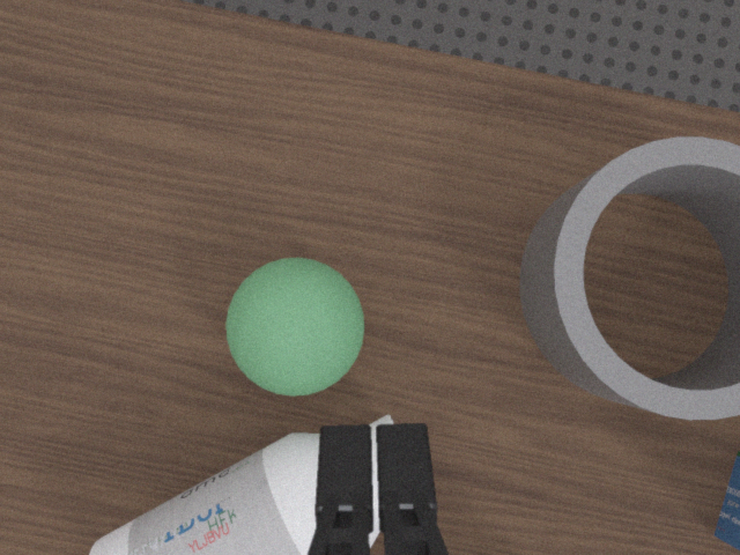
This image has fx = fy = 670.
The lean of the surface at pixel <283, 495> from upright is 63 degrees.
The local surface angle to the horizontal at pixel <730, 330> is 90 degrees.
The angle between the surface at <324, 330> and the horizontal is 27 degrees.
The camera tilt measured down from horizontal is 85 degrees.
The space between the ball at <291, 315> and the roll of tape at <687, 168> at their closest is 2.5 inches.
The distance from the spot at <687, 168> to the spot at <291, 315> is 5.7 inches.
